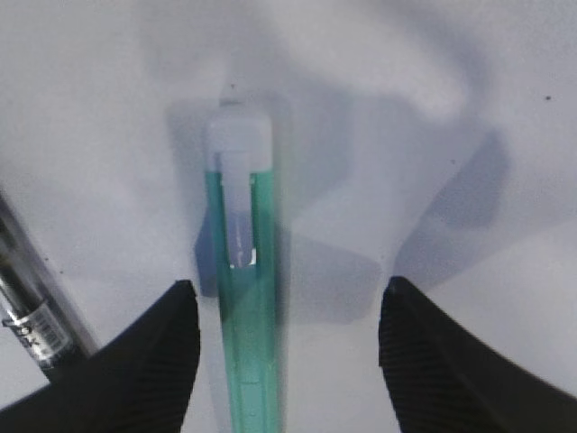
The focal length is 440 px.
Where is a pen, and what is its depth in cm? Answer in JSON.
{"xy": [239, 131], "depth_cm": 9.5}
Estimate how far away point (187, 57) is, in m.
0.10
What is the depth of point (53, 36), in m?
0.10
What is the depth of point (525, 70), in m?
0.10
